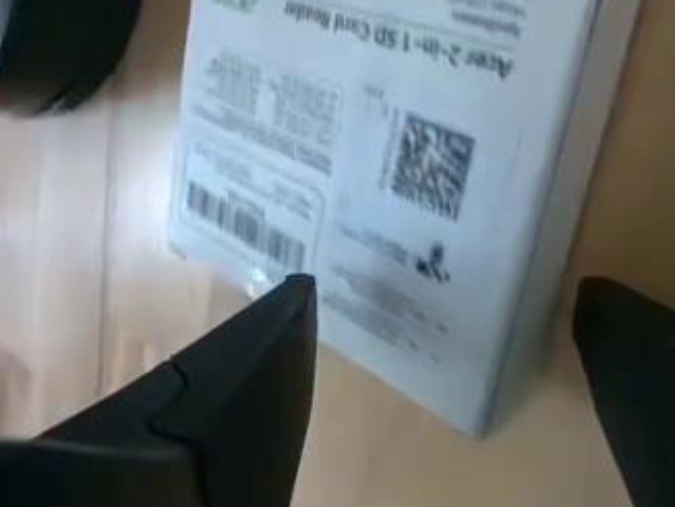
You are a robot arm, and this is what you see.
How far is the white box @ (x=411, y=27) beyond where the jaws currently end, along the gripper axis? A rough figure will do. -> I'd say 7 mm.
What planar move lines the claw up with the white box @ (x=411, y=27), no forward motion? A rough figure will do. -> The move is 7 mm to the left and 44 mm up.
